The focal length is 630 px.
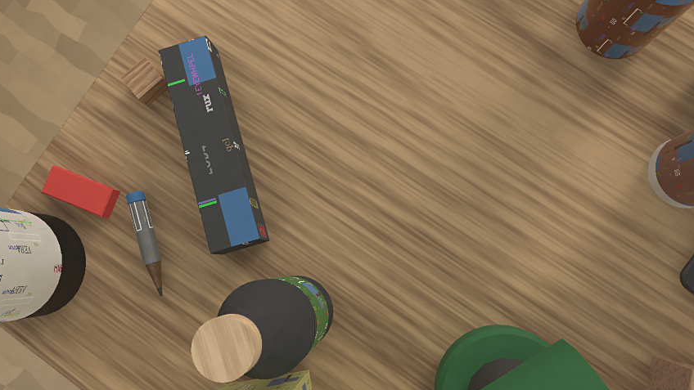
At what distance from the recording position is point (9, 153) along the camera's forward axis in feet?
4.46

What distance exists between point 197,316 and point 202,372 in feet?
0.80

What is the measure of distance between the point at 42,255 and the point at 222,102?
17.9cm

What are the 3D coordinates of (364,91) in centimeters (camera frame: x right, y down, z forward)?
(1.5, -8.9, 53.8)

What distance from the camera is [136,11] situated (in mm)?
1373

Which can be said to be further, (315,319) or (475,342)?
(475,342)

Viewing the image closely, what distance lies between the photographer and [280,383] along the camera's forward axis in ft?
1.54

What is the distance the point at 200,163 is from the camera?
1.650 ft

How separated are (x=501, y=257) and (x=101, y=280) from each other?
336 millimetres

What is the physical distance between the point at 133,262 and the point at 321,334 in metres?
0.19

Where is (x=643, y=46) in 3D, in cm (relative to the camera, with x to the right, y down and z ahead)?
(23.3, -11.7, 49.7)

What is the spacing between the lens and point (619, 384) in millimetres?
498

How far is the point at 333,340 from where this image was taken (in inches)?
20.36

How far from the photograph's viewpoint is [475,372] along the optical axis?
0.47m

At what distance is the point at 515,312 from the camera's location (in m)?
0.51

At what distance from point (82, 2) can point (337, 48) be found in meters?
1.06

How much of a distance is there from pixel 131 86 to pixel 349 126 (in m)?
0.19

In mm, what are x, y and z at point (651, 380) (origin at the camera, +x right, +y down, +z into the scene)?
(235, 143, 490)

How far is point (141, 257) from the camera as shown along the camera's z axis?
53.6 centimetres
